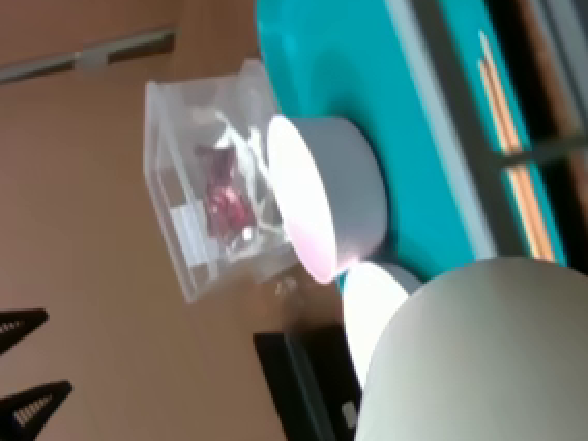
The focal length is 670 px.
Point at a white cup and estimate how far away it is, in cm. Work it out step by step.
Pixel: (328, 179)
Endpoints: (311, 118), (348, 267)
Size in pixels = sqrt((348 - 311)^2 + (267 - 118)^2) = 154 px
Physical size: about 10.0 cm
Distance = focal length * physical size / size in pixels = 670 * 10.0 / 154 = 43.5 cm
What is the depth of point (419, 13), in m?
0.164
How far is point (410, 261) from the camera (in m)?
0.441
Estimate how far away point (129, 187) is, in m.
1.133
